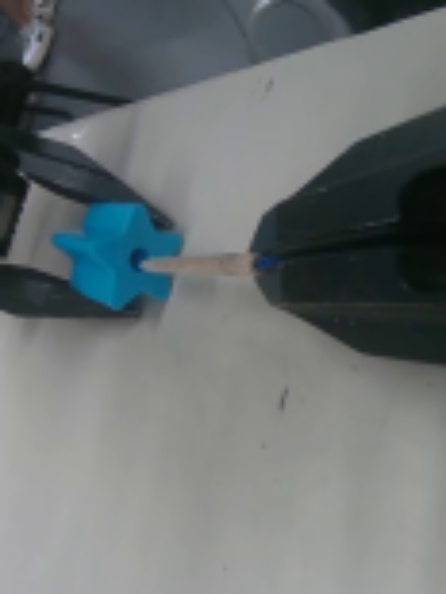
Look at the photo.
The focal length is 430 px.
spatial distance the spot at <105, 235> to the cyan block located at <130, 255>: 0.011 metres
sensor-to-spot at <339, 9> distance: 0.290 metres
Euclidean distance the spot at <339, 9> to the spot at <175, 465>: 0.311 metres
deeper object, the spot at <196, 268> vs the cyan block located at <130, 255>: the cyan block located at <130, 255>
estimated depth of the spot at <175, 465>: 0.129 metres
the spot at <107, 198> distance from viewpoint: 0.142 metres
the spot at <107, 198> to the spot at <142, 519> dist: 0.105 metres
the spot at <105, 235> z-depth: 0.128 metres
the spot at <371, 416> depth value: 0.095 metres
